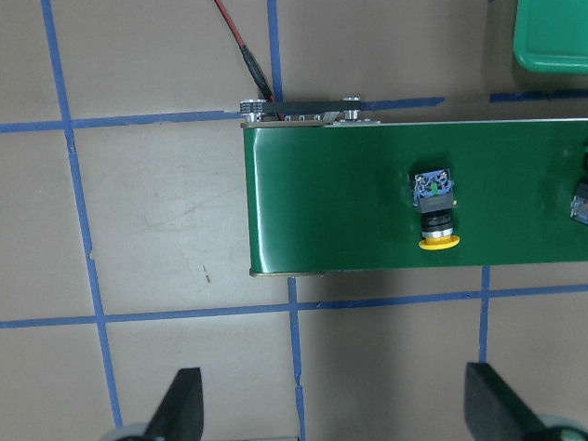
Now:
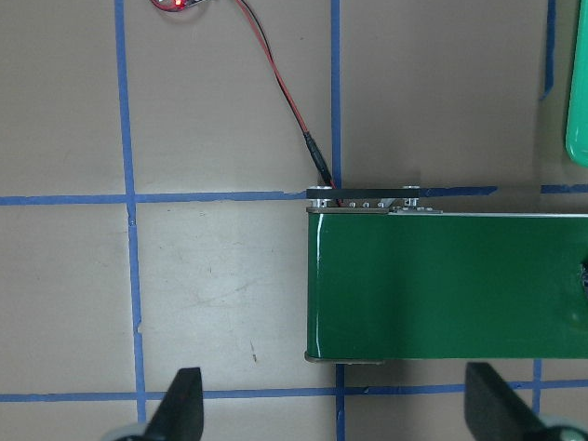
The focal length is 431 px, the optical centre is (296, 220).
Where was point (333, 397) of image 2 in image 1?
[287, 313]
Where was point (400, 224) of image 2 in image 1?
[338, 136]
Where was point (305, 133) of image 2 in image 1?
[241, 46]
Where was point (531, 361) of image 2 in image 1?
[480, 269]
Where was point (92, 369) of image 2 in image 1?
[50, 296]
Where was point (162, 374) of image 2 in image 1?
[119, 298]
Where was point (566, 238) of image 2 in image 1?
[506, 145]
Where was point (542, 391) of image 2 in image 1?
[491, 299]
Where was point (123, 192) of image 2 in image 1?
[59, 118]
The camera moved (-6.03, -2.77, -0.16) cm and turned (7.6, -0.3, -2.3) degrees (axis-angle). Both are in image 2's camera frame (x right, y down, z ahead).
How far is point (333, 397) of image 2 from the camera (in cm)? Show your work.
Match in image 1: (287, 313)
Lens distortion: small
With the camera's turn undone = (287, 313) rotated by (-7.6, 0.3, 2.3) degrees = (284, 375)
Parallax in x = 284 - 333 = -49 px
Pixels from centre = 284 - 296 = -12 px
Depth = (focal length × move right - pixels from centre × move ahead) / parallax = (431 × (-6.03) - (-12) × (-0.16)) / (-49) = (-2598.93 - 1.92) / (-49) = -2600.85 / (-49) = 53.1 cm
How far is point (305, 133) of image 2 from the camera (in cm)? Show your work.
Match in image 1: (241, 46)
Lens distortion: small
With the camera's turn undone = (241, 46) rotated by (-7.6, 0.3, 2.3) degrees = (251, 108)
Parallax in x = 251 - 305 = -54 px
Pixels from centre = 251 - 296 = -45 px
Depth = (focal length × move right - pixels from centre × move ahead) / parallax = (431 × (-6.03) - (-45) × (-0.16)) / (-54) = (-2598.93 - 7.2) / (-54) = -2606.13 / (-54) = 48.3 cm
